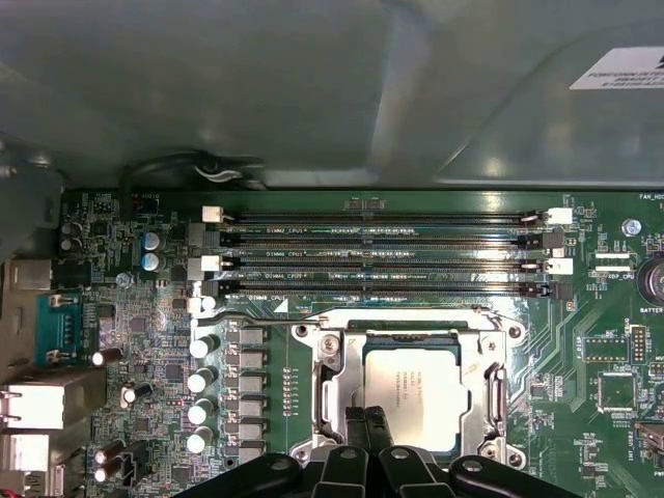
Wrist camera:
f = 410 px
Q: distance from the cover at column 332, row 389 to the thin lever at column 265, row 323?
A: 4.1 cm
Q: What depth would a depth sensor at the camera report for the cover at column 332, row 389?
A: 17.4 cm
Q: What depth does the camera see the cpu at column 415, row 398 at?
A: 17.4 cm
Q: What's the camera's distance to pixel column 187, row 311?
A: 18.5 cm
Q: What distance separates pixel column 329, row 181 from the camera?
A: 18.3 cm
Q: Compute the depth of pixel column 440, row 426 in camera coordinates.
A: 17.3 cm
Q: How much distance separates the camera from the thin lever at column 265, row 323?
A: 18.3 cm
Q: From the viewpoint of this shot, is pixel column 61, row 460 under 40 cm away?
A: yes
